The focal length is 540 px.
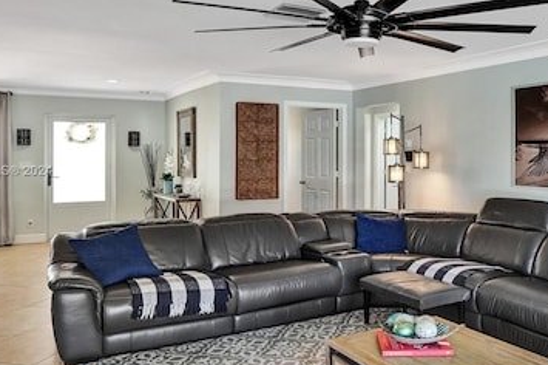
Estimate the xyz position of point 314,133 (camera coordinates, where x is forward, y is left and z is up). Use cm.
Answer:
(776, -60, 71)

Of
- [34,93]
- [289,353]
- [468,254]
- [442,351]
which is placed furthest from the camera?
[34,93]

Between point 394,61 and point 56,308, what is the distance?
3.86 metres

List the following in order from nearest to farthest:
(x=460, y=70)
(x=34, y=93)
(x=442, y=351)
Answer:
(x=442, y=351)
(x=460, y=70)
(x=34, y=93)

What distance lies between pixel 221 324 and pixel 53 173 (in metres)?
5.99

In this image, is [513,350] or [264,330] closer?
[513,350]

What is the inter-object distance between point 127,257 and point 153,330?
0.60 meters

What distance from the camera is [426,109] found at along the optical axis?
236 inches

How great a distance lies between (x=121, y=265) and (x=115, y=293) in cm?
32

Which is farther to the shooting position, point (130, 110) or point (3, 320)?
point (130, 110)

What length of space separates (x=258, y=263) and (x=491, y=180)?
247 centimetres

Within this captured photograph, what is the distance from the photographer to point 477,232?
4648mm

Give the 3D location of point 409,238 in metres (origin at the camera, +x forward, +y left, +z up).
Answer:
(5.09, -1.33, -0.55)

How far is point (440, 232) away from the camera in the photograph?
492 cm

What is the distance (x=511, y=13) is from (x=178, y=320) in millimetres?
3220

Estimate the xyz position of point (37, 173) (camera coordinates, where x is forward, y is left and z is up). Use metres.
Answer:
(9.00, 3.64, 0.14)

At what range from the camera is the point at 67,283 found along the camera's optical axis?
3666 mm

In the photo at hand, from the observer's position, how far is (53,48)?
17.7ft

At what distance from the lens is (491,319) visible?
373 cm

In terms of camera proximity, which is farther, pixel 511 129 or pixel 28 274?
pixel 28 274

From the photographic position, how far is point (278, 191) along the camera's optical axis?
7.17m

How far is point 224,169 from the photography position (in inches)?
270

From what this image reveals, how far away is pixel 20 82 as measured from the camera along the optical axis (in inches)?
318
